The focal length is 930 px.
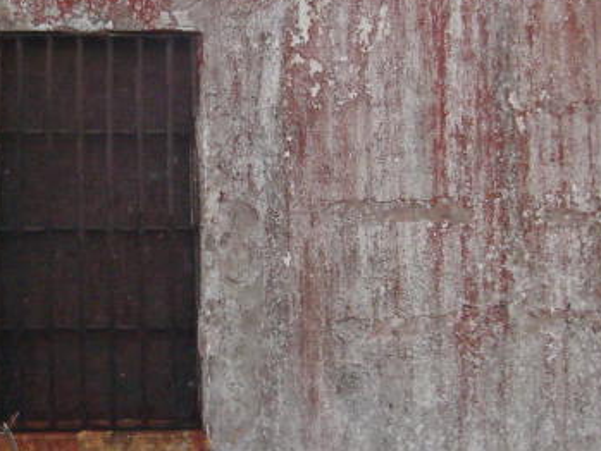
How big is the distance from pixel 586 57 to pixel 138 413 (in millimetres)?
3055

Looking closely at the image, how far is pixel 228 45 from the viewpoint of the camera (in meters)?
4.85

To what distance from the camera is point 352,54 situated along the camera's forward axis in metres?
4.93

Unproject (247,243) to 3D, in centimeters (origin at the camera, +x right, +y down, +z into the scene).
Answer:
(-28, 9, 485)

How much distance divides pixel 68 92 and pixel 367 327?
6.55ft

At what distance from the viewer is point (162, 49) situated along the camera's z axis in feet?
16.1

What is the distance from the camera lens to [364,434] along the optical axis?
4917mm

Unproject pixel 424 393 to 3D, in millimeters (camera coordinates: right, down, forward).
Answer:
(642, 869, 4952)

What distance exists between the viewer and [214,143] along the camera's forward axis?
483 centimetres

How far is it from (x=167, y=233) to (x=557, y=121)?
218 cm

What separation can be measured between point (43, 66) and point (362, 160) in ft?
5.74

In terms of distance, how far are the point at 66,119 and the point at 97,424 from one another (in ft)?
5.20

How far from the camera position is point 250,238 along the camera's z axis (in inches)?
191

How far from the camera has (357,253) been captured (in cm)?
492

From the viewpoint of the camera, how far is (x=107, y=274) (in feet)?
15.9

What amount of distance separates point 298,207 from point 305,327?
625 millimetres

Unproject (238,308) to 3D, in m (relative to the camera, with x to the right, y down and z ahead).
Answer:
(-0.32, 0.43, 4.84)

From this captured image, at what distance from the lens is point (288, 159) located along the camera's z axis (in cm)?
488
